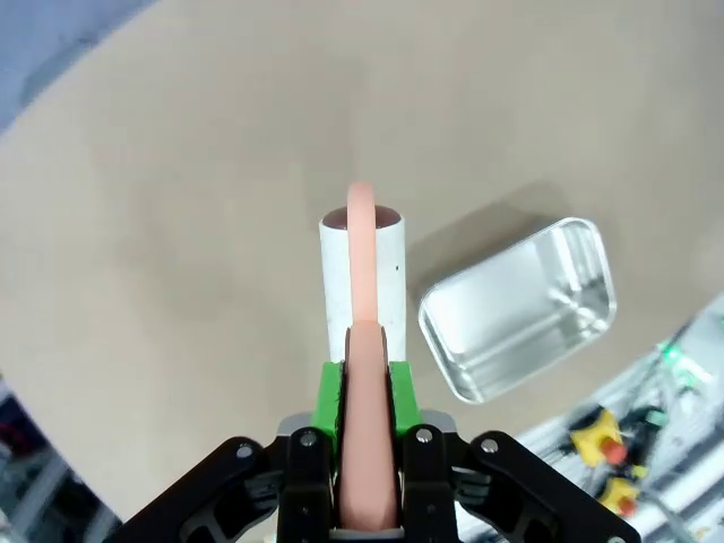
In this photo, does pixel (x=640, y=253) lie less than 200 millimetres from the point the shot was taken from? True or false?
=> false
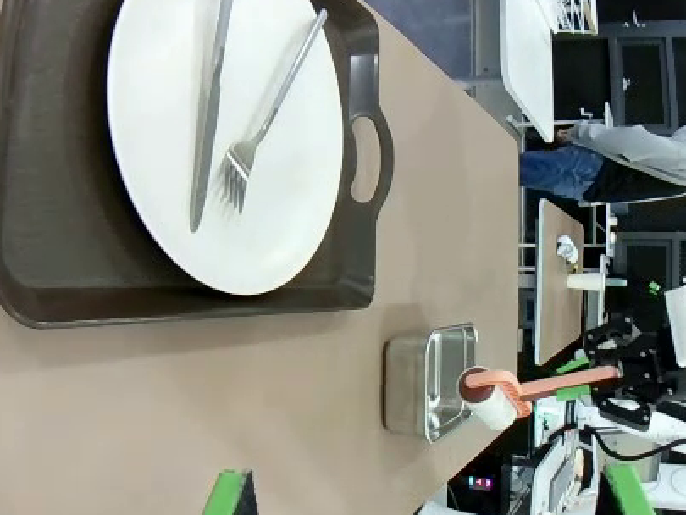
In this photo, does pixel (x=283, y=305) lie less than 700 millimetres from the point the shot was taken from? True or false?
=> true
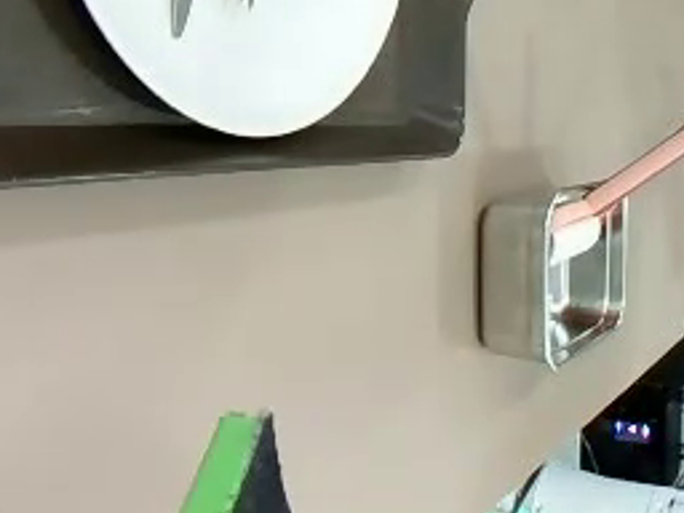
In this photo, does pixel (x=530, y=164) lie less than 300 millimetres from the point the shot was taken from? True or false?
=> false
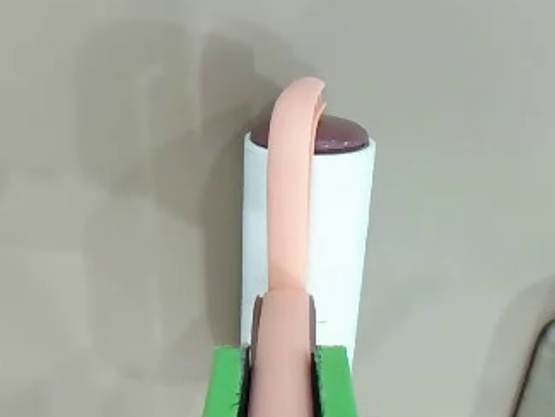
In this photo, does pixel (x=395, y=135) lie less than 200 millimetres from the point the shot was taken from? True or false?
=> false
